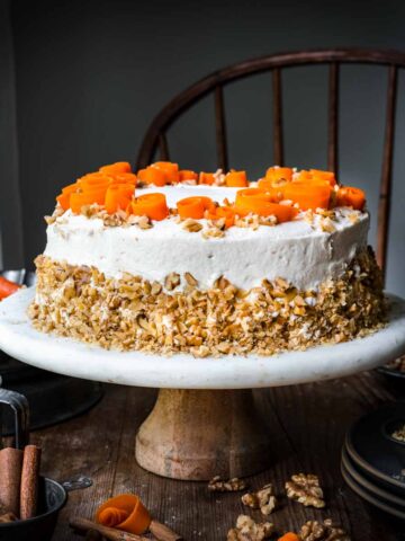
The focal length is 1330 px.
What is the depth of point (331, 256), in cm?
88.9
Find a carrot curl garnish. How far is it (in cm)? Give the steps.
Position in the image: (150, 206)
Endpoints: (128, 206), (168, 209)
Apparent size = sqrt((168 - 128)**2 + (209 - 206)**2) = 40 px
Real size ~ 2.6 cm
Distance = focal length * real size / apparent size = 1330 * 2.6 / 40 = 86.5 cm
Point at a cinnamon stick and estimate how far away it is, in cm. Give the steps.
Position in the image: (29, 481)
Endpoints: (26, 519), (33, 445)
Apparent size = sqrt((33 - 26)**2 + (519 - 445)**2) = 74 px
Real size ~ 4.3 cm
Distance = focal length * real size / apparent size = 1330 * 4.3 / 74 = 77.3 cm
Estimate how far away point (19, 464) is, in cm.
79.0
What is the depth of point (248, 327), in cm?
84.9
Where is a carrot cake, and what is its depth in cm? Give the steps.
Position in the image: (208, 260)
Endpoints: (36, 260), (377, 267)
Apparent size = sqrt((377 - 36)**2 + (267 - 260)**2) = 341 px
Real size ~ 22.4 cm
Distance = focal length * real size / apparent size = 1330 * 22.4 / 341 = 87.4 cm
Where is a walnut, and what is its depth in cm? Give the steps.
Position in the image: (305, 490)
Endpoints: (290, 480), (324, 503)
Apparent size = sqrt((324 - 290)**2 + (503 - 480)**2) = 41 px
Real size ~ 2.6 cm
Distance = focal length * real size / apparent size = 1330 * 2.6 / 41 = 84.3 cm
